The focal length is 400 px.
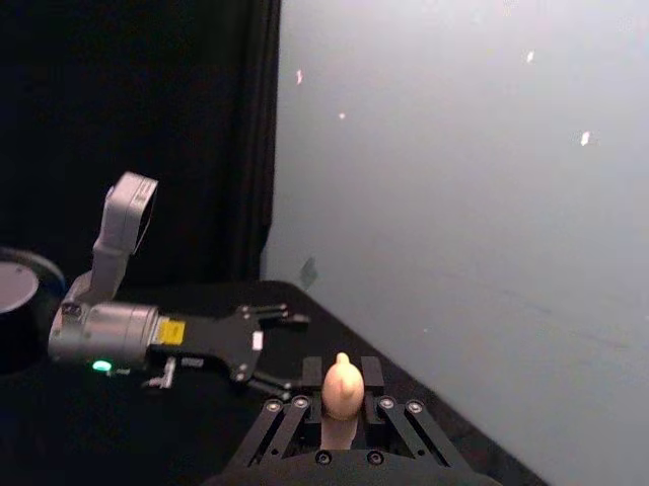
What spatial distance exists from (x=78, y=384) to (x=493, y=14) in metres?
0.669

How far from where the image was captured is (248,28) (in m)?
0.909

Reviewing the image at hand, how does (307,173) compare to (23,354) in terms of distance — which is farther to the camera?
(307,173)

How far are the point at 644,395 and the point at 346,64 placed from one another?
0.635m

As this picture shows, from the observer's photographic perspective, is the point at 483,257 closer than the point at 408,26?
Yes

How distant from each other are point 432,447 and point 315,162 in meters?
0.733

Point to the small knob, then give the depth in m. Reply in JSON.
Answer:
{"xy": [344, 385], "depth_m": 0.142}

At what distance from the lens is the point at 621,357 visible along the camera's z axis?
1.210 feet

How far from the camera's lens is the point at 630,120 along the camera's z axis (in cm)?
35.8

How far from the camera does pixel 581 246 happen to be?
39.5cm

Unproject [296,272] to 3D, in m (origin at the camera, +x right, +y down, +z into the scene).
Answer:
(-0.057, 0.066, 0.896)

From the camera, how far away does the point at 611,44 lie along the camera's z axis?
36.9 cm

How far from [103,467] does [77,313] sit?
168 millimetres

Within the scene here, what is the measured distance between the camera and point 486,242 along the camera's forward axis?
0.487 meters

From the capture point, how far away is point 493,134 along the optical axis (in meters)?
0.474

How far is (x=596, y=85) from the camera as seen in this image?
380 mm

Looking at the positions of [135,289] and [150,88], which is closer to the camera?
[135,289]

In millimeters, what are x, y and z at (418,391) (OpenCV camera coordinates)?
(133, 206, 551)
